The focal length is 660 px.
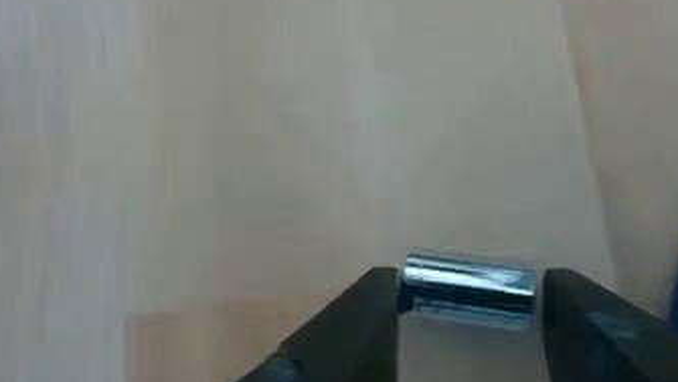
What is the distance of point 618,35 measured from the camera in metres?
0.110

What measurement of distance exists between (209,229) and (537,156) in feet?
0.191

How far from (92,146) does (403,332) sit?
6.7cm

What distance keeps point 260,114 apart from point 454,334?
0.052 meters

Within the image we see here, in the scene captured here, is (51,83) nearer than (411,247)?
No

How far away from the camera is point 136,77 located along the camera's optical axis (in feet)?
0.420

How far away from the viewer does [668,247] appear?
0.330ft

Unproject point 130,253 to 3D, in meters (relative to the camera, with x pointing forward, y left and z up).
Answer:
(0.120, 0.036, -0.011)

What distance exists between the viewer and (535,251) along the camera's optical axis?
105 millimetres

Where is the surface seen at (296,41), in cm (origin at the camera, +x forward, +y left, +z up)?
(12.3, 0.8, 2.8)

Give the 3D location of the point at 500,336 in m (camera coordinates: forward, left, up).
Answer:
(0.103, -0.026, -0.023)

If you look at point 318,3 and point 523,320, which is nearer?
point 523,320

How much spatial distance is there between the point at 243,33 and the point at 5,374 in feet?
0.241

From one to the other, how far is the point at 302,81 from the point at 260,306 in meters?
0.041

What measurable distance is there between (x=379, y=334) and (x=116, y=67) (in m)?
0.079

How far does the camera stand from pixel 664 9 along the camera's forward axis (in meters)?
0.109

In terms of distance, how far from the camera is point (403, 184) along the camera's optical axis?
112mm

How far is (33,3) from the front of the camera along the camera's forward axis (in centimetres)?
13.7

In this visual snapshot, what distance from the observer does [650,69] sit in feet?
0.352

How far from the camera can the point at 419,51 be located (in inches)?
4.60
